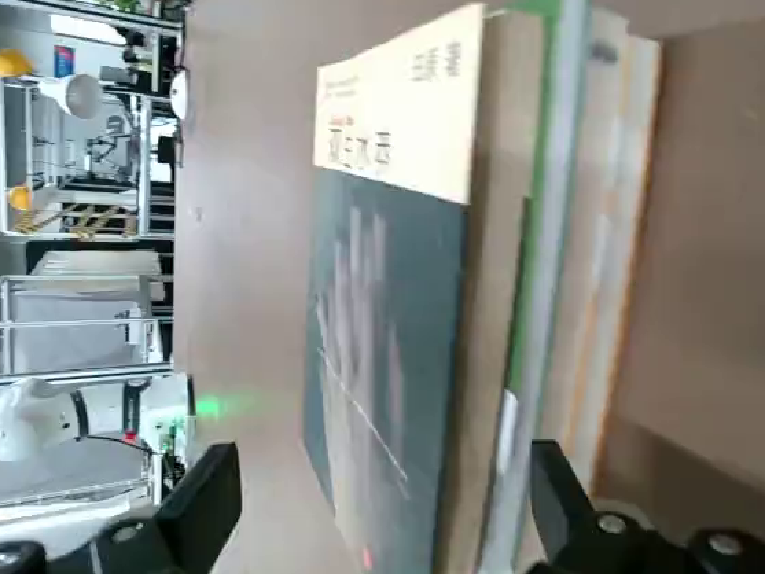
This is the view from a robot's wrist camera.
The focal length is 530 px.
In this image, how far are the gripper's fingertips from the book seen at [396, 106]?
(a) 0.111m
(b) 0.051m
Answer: a
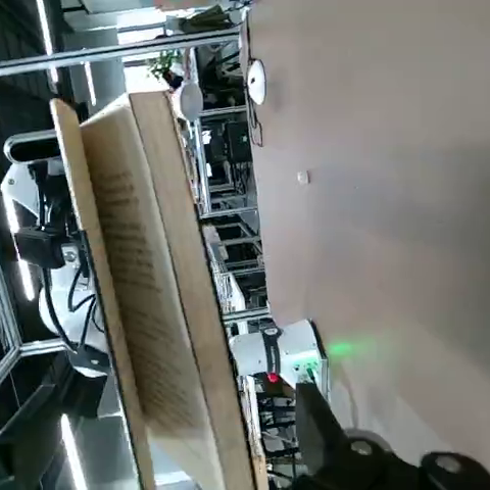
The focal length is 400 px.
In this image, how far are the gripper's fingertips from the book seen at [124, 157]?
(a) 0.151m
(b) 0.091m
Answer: b
